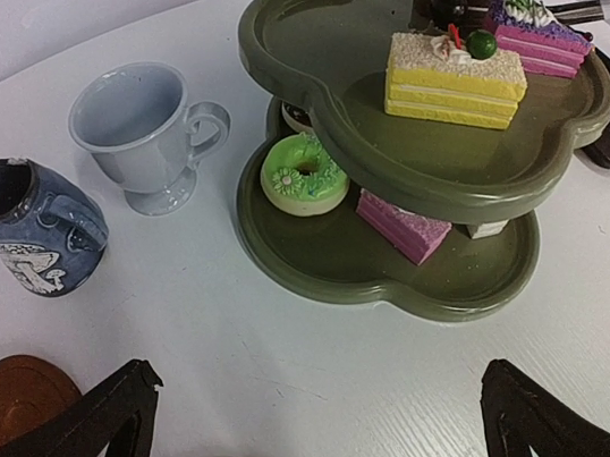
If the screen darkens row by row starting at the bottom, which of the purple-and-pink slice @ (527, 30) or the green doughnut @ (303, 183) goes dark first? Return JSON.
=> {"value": "the green doughnut"}
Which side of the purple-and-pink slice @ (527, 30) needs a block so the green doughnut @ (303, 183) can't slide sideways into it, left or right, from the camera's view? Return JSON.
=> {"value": "left"}
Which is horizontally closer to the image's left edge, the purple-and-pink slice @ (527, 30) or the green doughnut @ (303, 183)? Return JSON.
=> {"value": "the green doughnut"}
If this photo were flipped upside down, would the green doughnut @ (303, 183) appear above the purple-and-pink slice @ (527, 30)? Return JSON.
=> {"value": "yes"}
